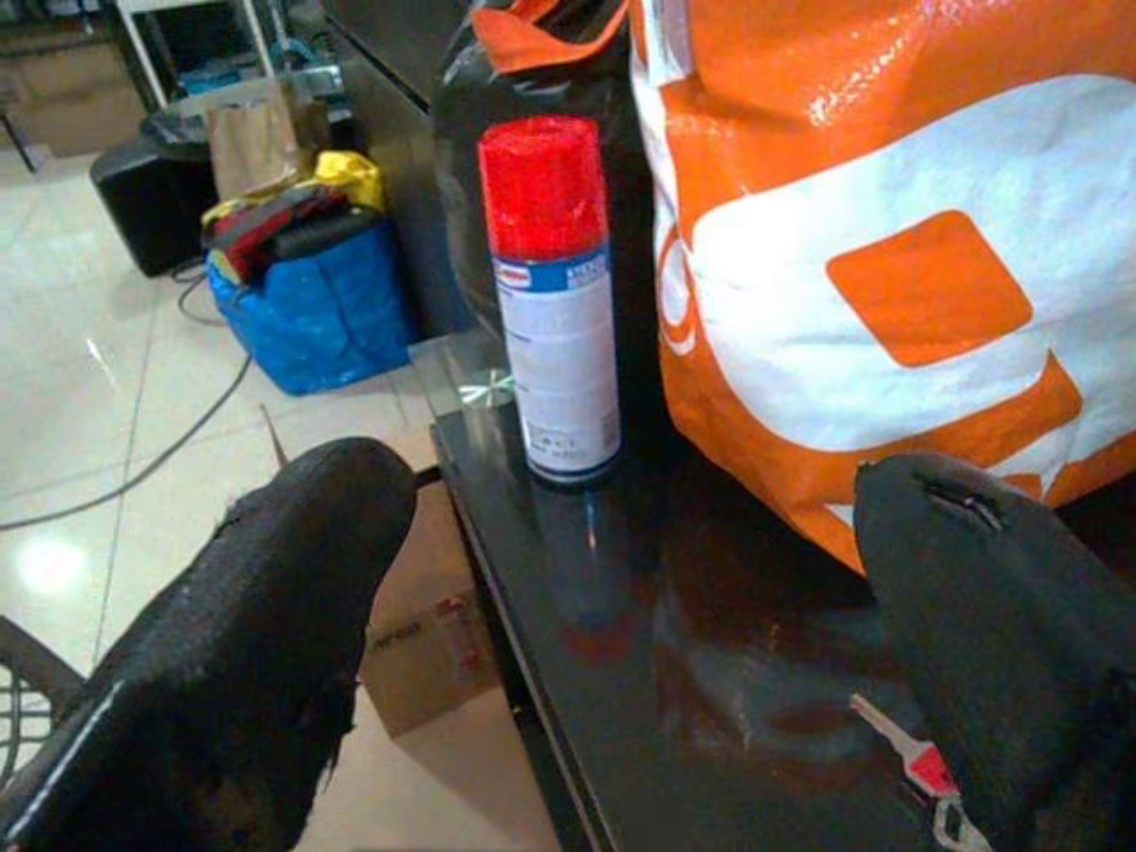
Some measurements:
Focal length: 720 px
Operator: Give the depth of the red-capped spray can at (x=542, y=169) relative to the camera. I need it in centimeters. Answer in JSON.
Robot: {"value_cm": 32.7}
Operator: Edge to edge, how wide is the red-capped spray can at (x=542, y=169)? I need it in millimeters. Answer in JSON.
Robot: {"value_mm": 58}
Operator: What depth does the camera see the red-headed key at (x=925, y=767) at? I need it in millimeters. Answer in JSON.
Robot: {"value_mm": 286}
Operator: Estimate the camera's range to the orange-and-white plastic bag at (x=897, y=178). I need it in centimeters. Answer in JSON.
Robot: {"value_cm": 25.1}
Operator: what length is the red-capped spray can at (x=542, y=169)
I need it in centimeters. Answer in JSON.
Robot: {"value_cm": 20.5}
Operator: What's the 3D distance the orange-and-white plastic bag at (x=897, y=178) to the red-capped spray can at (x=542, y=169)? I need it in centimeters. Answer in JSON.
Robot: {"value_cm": 15.3}
